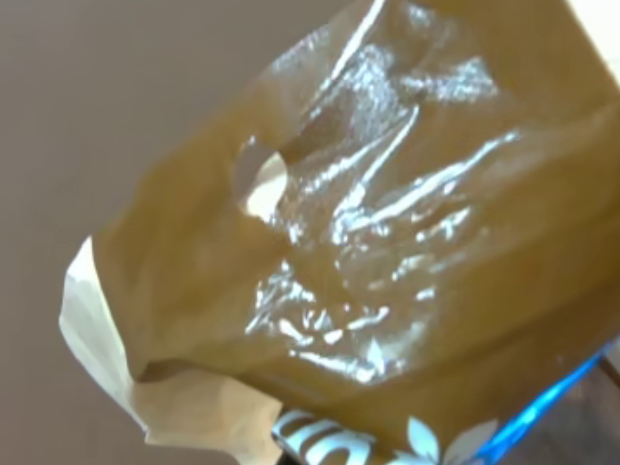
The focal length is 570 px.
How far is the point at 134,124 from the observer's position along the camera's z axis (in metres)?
0.240

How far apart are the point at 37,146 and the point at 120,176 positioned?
4.3cm

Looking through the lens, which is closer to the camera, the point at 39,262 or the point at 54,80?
the point at 54,80

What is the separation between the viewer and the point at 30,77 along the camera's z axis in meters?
0.245

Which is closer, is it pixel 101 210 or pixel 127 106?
pixel 127 106

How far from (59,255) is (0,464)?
402 millimetres

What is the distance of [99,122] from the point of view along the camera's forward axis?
0.246m

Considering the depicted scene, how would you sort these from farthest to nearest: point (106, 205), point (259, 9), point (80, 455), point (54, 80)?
1. point (80, 455)
2. point (106, 205)
3. point (54, 80)
4. point (259, 9)

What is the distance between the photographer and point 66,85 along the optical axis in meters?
0.241

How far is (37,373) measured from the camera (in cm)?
42.2

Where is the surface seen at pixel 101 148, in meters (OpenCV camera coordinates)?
(-0.091, -0.037, 0.255)

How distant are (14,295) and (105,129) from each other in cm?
16.7

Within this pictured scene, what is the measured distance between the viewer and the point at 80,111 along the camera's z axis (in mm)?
247

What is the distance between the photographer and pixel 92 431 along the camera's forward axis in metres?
0.458

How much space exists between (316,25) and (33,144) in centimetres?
15.5

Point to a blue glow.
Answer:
[537, 408]

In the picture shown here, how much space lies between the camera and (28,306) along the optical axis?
362 mm

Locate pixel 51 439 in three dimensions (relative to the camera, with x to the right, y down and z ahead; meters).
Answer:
(-0.220, 0.177, 0.501)
